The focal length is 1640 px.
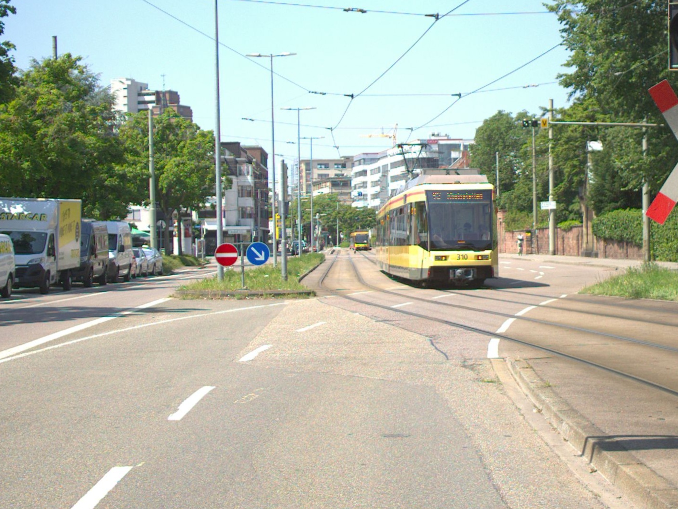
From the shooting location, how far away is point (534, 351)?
19934 mm

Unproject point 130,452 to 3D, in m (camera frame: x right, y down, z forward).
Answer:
(-1.46, 1.37, 11.49)

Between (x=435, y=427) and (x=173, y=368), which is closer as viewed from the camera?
(x=435, y=427)

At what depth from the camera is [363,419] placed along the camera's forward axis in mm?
13368

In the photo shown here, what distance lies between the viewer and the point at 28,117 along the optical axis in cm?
5885

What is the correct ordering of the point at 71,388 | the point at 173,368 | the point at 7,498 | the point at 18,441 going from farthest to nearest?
the point at 173,368, the point at 71,388, the point at 18,441, the point at 7,498

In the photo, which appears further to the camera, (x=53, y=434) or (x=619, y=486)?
(x=53, y=434)

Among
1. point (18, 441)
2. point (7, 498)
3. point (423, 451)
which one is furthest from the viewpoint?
point (18, 441)

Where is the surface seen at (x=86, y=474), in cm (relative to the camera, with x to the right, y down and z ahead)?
(-160, 138, 1041)

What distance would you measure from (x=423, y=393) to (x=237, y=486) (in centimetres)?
582

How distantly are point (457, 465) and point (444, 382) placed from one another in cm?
581

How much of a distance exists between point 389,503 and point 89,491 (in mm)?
1856

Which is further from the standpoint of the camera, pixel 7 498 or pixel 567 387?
pixel 567 387

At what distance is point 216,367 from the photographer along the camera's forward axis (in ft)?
61.3

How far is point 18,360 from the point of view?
20.3m

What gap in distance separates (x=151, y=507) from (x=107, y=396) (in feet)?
21.8

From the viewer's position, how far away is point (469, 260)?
45.8 meters

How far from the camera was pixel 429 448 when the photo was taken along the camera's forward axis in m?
11.5

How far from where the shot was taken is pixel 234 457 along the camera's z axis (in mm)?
11217

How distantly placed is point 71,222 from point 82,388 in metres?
39.4

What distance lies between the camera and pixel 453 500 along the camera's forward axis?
9267 millimetres

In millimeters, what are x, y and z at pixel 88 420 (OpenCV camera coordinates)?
(-2072, 1360, 13645)

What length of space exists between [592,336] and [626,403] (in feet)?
30.8
